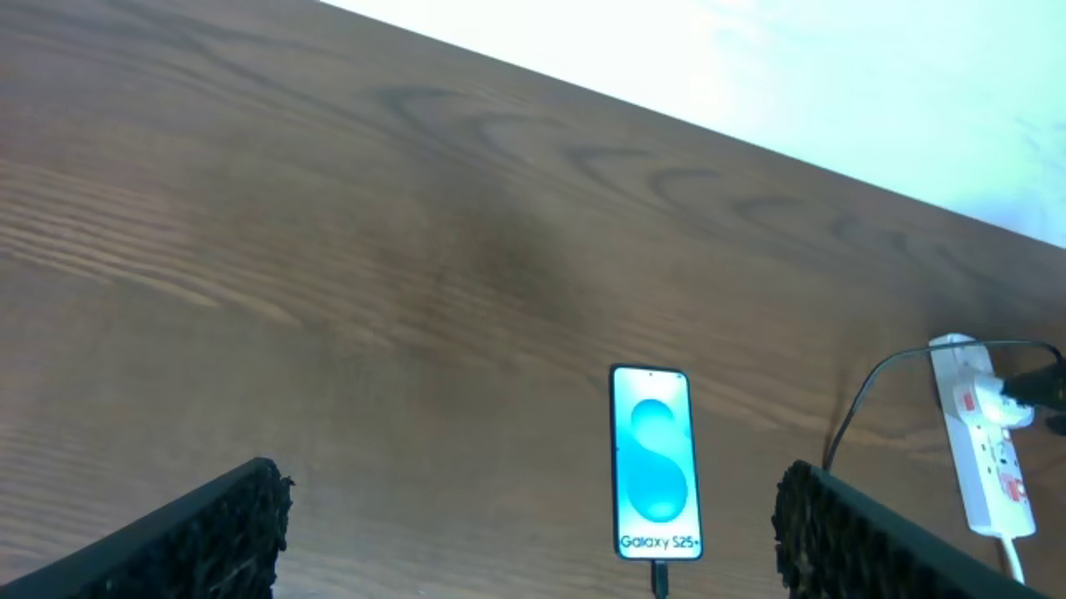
Which side of the image centre has room free of the white adapter plug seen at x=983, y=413, left or right?
A) left
B) right
A)
Want the white adapter plug closer to the image centre? Push it from which side, left or right?
A) right
B) left
A)
